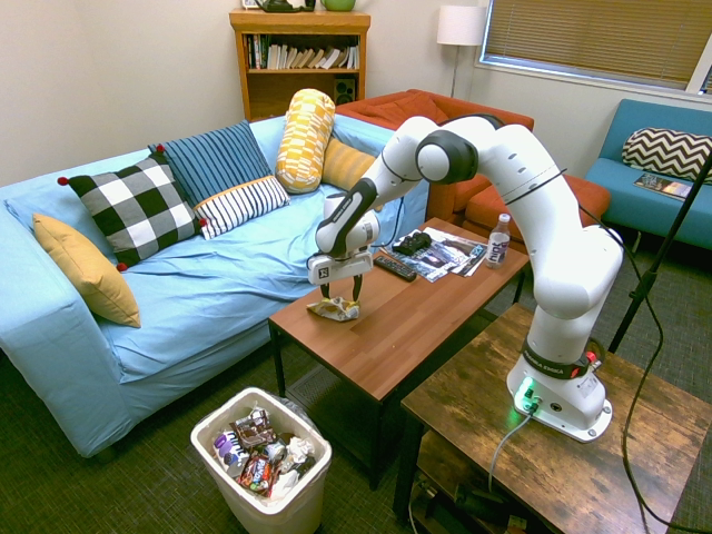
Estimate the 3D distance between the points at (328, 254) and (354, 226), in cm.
11.1
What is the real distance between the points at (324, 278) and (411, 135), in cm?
52.1
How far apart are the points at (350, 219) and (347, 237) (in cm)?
6.3
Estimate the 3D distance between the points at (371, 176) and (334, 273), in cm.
38.1
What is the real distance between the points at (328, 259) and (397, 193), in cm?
34.9
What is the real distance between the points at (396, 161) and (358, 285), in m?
0.501
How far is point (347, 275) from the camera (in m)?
1.309
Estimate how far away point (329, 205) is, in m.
1.186
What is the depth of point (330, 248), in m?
1.098
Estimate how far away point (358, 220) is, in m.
1.036
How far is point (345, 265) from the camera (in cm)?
129.5
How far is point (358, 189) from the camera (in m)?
0.998
